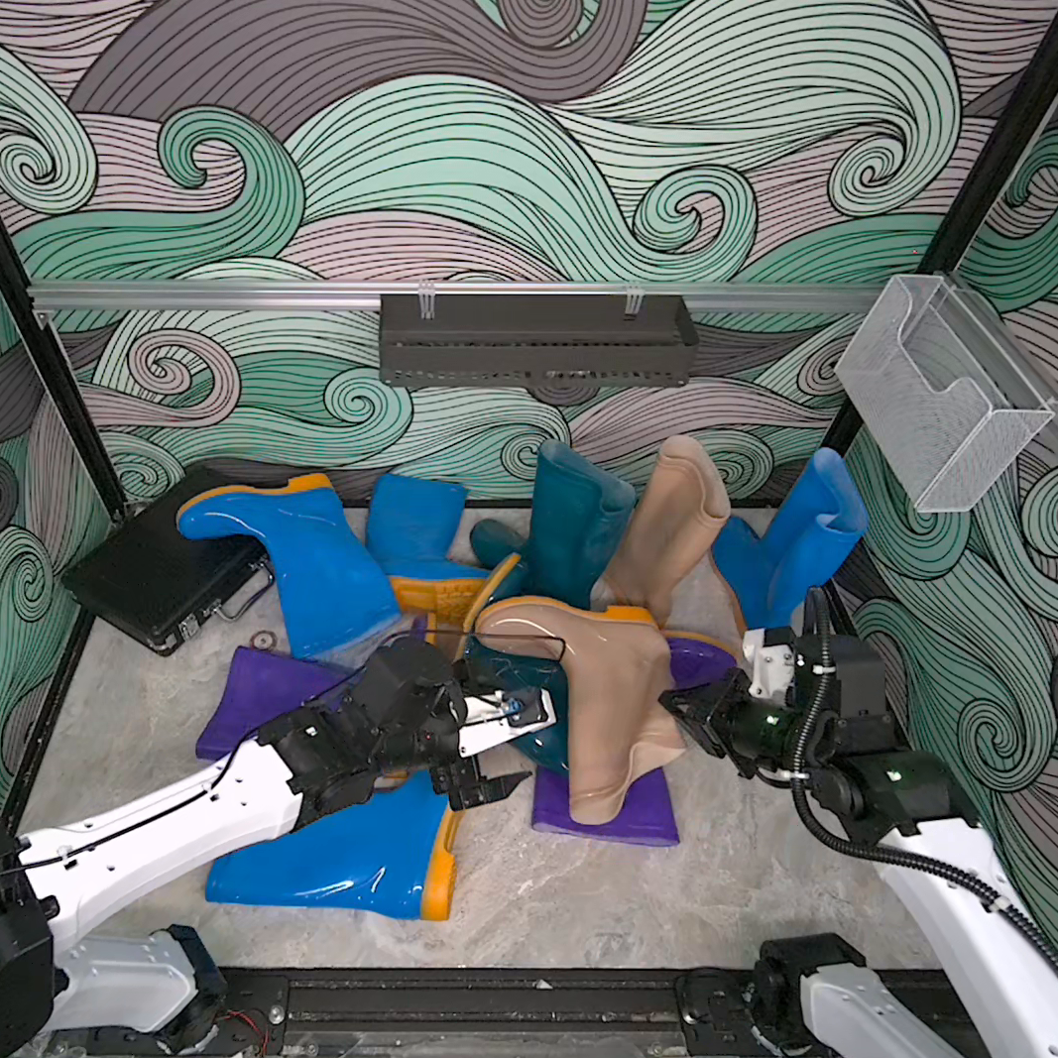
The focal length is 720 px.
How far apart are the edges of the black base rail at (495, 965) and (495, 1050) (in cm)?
7.7
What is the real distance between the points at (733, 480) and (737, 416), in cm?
13.5
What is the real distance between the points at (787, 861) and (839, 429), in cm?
66.5
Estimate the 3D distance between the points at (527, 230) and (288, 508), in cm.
50.7
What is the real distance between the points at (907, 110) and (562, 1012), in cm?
106.3
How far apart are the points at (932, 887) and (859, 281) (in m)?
0.815
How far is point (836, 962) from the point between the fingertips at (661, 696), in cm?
27.4
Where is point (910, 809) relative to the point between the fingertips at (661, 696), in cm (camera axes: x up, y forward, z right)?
-3.1, -26.5, 8.9
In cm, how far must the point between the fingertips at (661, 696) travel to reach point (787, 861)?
28.8
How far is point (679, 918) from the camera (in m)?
0.816
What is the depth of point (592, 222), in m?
0.916
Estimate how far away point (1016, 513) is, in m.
0.832
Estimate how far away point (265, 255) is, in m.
0.947
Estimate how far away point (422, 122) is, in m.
0.833
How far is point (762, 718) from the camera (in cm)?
65.0
